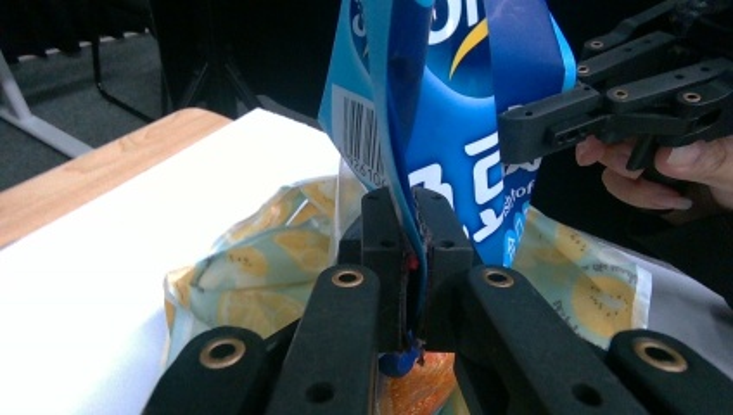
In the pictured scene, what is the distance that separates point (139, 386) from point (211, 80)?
1256 millimetres

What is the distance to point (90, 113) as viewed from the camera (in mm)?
1445

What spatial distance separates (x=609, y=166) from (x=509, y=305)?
0.622 feet

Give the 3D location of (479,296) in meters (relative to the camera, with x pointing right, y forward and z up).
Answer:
(0.021, 0.067, -0.016)

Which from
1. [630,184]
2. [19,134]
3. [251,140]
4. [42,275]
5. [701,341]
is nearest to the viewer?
[630,184]

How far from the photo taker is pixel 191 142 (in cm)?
40.2

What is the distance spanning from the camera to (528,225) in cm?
23.2

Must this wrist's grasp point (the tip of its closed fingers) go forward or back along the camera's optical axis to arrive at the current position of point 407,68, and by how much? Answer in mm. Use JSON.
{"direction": "back", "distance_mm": 34}

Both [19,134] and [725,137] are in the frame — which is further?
[19,134]

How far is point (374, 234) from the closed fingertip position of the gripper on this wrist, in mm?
27

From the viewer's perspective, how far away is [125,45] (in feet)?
6.378

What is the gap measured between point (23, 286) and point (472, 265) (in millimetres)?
289

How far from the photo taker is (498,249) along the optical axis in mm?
166

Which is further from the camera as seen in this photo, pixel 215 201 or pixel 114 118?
pixel 114 118

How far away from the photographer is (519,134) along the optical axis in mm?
152

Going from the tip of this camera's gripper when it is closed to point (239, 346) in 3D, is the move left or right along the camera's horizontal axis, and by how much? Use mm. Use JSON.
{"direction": "left", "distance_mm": 30}

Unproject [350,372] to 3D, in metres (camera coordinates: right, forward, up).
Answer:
(-0.002, 0.050, -0.022)

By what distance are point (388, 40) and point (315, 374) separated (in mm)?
59

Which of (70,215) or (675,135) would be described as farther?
(70,215)

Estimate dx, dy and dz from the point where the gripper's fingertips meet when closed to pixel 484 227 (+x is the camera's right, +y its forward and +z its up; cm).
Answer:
(3.8, 3.9, -0.2)

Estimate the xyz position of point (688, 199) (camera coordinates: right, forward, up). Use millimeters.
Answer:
(181, 207, 4)

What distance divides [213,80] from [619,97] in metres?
1.333

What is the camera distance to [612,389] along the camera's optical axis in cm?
4.7

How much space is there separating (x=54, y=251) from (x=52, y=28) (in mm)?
2067

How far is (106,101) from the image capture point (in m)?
1.524

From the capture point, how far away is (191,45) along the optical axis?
1206 mm

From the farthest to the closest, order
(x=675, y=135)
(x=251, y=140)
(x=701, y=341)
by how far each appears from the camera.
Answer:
(x=251, y=140)
(x=701, y=341)
(x=675, y=135)
